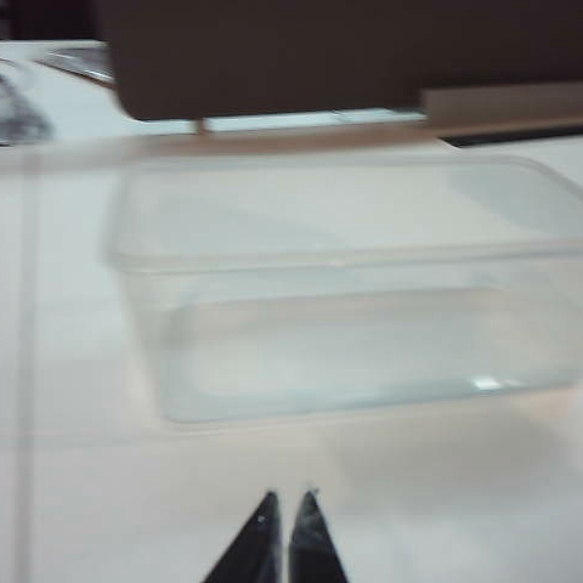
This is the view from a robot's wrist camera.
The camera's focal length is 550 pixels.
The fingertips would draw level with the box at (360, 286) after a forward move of 0.32 meters.
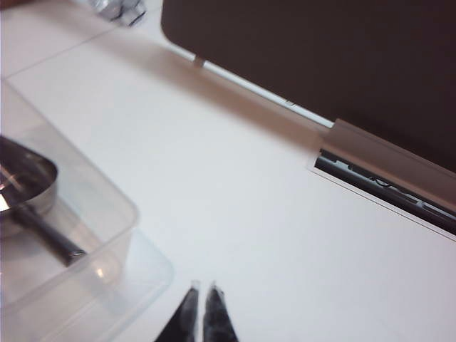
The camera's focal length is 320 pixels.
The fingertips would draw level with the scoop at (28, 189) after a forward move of 0.23 meters.
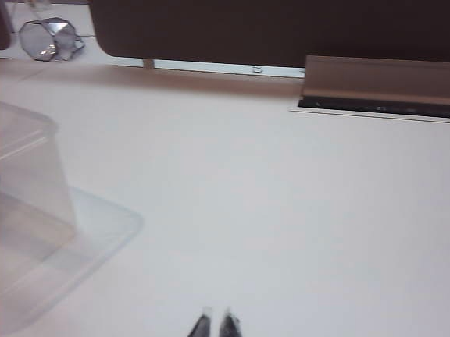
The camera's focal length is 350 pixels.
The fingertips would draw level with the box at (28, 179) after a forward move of 0.16 meters.
